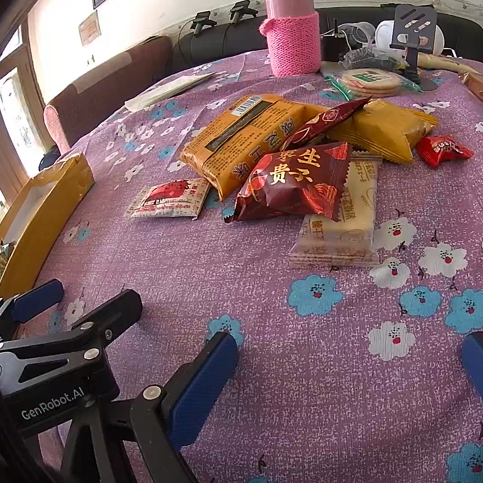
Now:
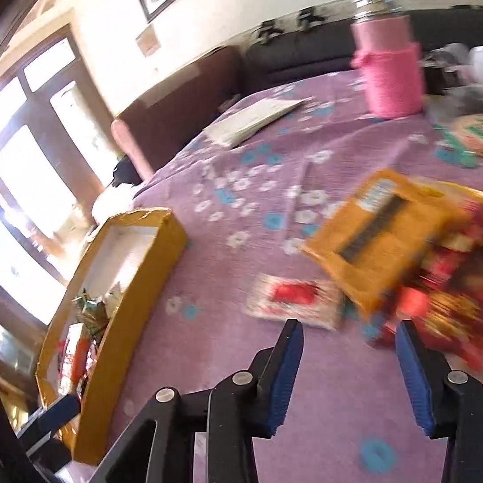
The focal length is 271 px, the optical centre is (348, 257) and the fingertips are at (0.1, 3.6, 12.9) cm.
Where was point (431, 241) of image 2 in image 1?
[286, 126]
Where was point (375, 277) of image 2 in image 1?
[232, 157]
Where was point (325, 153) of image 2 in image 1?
[221, 101]
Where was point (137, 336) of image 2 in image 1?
[38, 268]
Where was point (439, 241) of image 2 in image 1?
[297, 128]
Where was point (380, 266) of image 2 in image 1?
[237, 148]
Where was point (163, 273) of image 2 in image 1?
[67, 210]
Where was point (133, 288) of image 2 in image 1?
[36, 221]
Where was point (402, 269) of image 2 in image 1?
[257, 149]
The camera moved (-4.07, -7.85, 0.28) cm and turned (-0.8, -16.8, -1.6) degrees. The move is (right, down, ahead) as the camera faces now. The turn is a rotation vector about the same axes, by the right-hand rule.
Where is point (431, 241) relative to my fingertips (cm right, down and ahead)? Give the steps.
In image 1: (286, 126)
Lens distortion: too large to triangulate
Depth ≈ 15.9 cm
Right of the camera = (x − centre x) × depth / focal length = (431 − 348) × 15.9 / 271 = 4.9 cm
Down from the camera = (y − centre y) × depth / focal length = (241 − 257) × 15.9 / 271 = -0.9 cm
Offset = (right, down, depth) − fingertips = (4.9, -0.9, 15.9) − (0.1, 3.6, 12.9) = (4.8, -4.5, 3.0) cm
Is that point where the fingertips would close? no
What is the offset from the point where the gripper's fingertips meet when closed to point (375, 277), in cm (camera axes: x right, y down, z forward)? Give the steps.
In image 1: (232, 157)
Lens distortion: too large to triangulate
Depth ≈ 16.1 cm
Right of the camera = (x − centre x) × depth / focal length = (375 − 348) × 16.1 / 271 = 1.6 cm
Down from the camera = (y − centre y) × depth / focal length = (277 − 257) × 16.1 / 271 = 1.2 cm
Offset = (right, down, depth) − fingertips = (1.6, 1.2, 16.1) − (0.1, 3.6, 12.9) = (1.5, -2.4, 3.2) cm
Is that point where the fingertips would close? no
